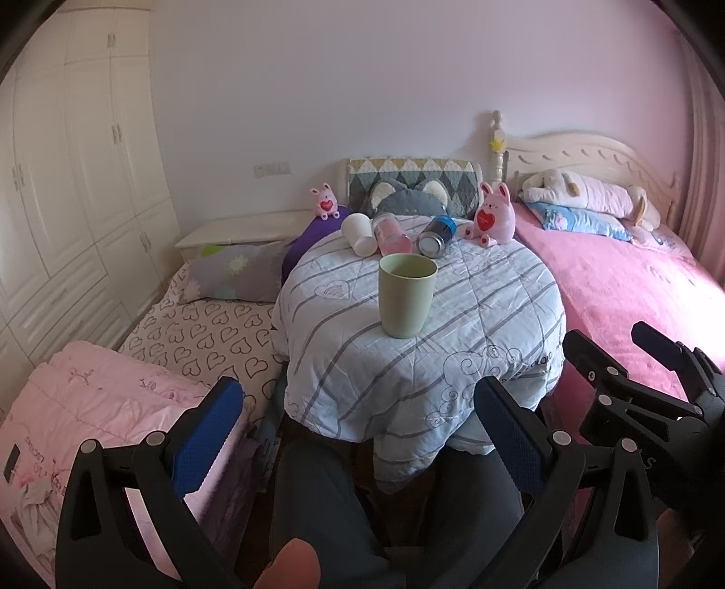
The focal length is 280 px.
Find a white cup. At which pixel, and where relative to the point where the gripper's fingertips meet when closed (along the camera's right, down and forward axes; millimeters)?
[359, 231], offset (7, -176, 453)

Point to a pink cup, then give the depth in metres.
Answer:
[391,234], 0.549 metres

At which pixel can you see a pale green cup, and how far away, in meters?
(406, 295), 0.342 meters

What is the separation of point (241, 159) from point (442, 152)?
47.92 inches

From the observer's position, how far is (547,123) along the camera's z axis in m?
1.054

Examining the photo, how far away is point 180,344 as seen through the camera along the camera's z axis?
1022mm

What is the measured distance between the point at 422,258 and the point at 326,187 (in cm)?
95.0

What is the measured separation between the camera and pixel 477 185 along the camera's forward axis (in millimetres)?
1229

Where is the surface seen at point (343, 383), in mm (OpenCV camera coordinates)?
(-19, 128, 410)

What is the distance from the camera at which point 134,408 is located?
479 millimetres

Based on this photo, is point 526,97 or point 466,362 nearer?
point 466,362

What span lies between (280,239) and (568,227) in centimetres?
144.6

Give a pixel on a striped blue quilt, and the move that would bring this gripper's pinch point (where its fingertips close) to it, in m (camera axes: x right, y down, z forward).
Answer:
(453, 358), offset (0.131, 0.047, 0.225)

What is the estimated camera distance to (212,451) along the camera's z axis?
80 mm

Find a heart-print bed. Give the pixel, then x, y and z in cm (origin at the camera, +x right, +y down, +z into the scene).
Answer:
(204, 331), at (-65.8, 14.4, 108.0)

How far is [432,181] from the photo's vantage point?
1200 mm

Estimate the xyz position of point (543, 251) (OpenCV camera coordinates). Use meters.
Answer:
(0.704, -0.177, 0.875)

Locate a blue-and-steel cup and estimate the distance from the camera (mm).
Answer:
(436, 236), 545 mm

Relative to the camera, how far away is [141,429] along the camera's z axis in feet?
1.455

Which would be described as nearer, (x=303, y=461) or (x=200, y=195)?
(x=303, y=461)

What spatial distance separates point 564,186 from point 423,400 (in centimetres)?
135.7

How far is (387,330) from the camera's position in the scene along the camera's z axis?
15.47 inches

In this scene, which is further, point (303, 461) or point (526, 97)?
point (526, 97)
